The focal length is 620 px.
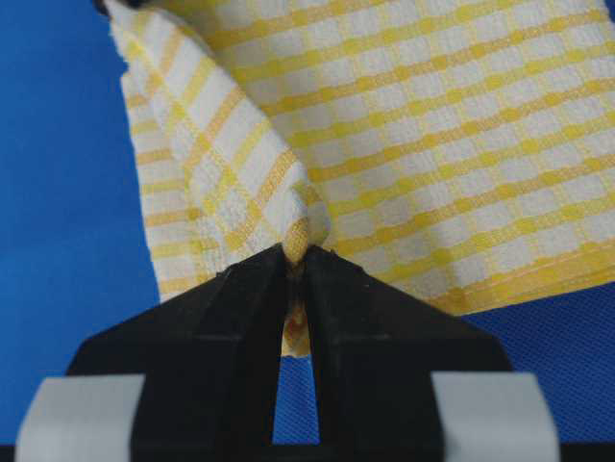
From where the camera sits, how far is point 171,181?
22.6cm

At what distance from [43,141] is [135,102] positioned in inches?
2.47

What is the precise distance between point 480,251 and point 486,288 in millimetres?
12

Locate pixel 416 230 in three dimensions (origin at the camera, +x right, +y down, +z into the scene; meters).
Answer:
(0.038, -0.003, 0.212)

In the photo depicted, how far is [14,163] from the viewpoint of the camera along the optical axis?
0.906 feet

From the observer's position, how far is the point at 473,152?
220 millimetres

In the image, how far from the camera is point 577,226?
20.5cm

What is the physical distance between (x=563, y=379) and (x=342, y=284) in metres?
0.117

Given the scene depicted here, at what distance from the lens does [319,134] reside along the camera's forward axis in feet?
0.744

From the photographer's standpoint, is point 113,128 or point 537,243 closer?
point 537,243

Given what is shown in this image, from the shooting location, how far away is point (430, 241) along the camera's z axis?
0.690 ft

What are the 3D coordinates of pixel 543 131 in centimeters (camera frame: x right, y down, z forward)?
(8.4, -3.8, 21.9)

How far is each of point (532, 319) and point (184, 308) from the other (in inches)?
5.54

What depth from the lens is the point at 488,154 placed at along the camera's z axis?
0.219 m

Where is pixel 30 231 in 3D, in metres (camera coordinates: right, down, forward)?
(-0.115, -0.004, 0.263)

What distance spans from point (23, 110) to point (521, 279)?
0.741ft

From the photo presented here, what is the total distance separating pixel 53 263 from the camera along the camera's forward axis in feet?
0.839

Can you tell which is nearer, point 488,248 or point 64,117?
point 488,248

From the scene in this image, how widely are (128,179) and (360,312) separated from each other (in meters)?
0.185

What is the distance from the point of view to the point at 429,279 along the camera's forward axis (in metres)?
0.206
